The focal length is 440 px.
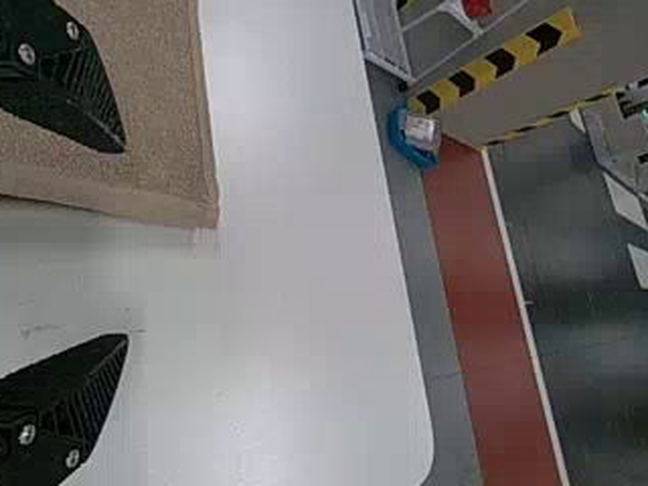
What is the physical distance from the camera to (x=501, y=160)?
3.282 meters

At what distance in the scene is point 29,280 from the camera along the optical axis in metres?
0.204

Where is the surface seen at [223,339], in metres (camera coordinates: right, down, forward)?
(-0.064, 0.061, 0.276)

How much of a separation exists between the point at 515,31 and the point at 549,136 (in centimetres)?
288.0

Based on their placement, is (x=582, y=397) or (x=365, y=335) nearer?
(x=365, y=335)

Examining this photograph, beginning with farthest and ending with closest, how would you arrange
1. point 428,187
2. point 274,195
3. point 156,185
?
point 428,187 → point 274,195 → point 156,185

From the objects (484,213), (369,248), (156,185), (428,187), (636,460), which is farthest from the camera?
(636,460)

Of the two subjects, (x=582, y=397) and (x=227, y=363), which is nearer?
(x=227, y=363)

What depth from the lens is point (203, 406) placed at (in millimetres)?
255

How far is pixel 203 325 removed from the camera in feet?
0.880

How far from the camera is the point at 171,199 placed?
0.826 ft

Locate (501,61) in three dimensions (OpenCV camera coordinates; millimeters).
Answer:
(807, -831, 2064)

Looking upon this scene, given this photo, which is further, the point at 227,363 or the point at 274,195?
the point at 274,195

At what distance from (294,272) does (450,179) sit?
238.4 cm

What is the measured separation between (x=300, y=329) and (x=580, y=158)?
18.898 feet

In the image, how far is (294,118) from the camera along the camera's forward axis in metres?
0.385

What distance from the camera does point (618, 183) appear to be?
6.469 meters

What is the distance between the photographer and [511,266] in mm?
2853

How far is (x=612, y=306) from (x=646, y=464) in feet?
4.419

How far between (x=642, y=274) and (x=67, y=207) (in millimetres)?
7001

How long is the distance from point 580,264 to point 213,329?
4.380m

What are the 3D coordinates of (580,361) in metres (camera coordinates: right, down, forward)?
(1.842, 0.857, 3.302)

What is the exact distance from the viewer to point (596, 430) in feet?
10.336
